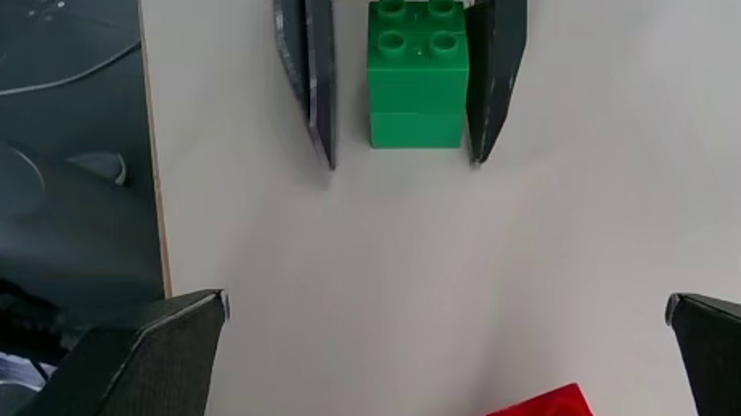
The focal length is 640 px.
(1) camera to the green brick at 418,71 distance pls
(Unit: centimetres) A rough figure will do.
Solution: 18 cm.
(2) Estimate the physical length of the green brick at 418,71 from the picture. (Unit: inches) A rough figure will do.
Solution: 2 in.
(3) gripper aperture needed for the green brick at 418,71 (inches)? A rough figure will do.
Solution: 1 in.
